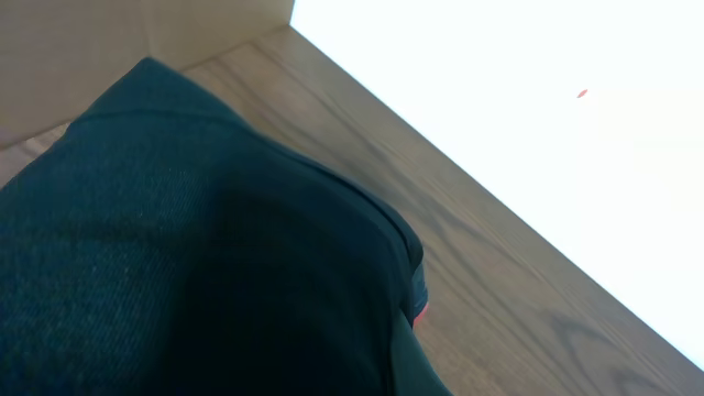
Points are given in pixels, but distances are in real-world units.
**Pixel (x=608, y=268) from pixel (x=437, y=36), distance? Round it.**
Roughly 36 cm

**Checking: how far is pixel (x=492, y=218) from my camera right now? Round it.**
Roughly 46 cm

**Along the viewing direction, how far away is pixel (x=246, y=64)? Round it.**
Roughly 45 cm

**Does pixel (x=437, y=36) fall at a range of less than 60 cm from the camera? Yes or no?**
Yes

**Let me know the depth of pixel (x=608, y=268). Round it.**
Roughly 44 cm

